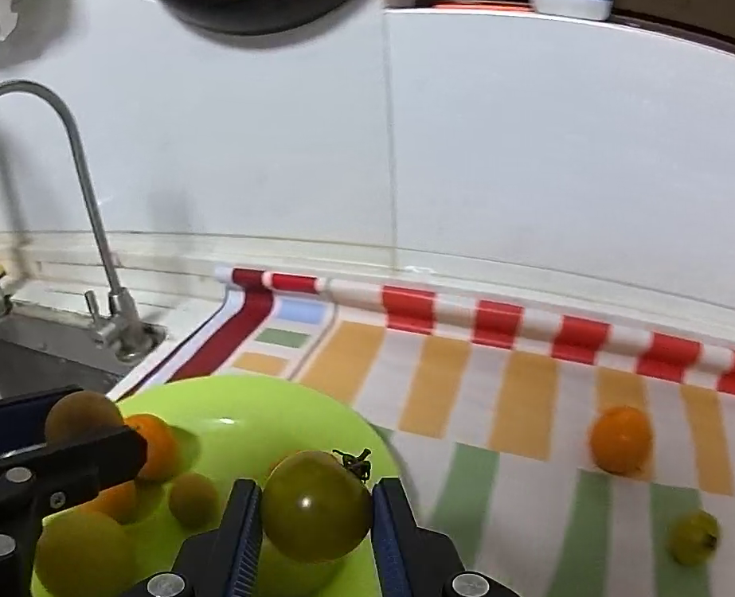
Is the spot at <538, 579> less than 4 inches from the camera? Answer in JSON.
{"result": false}

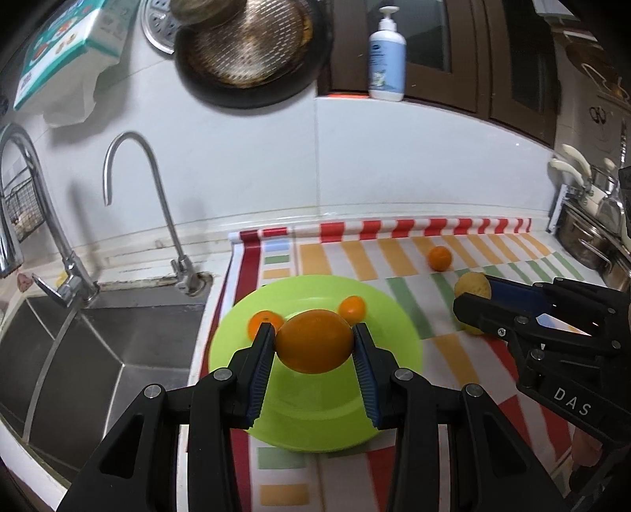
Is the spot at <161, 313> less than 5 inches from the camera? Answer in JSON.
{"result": false}

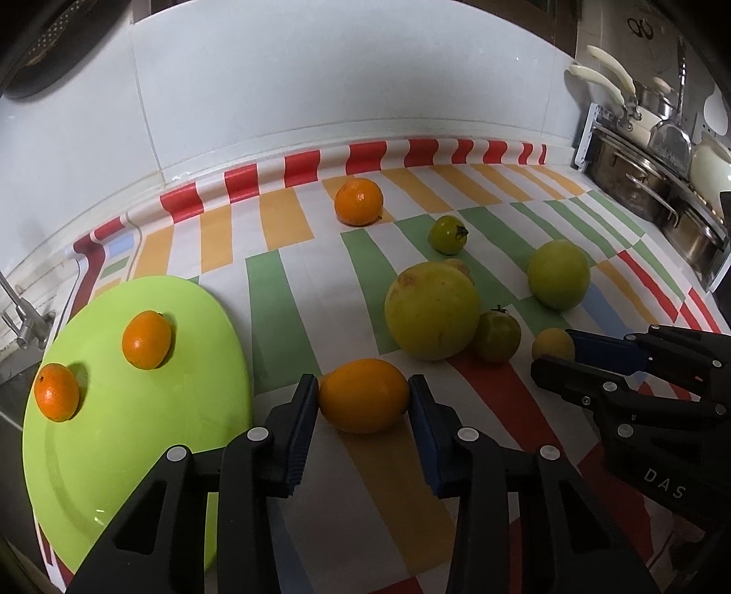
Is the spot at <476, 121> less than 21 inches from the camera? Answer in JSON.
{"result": true}

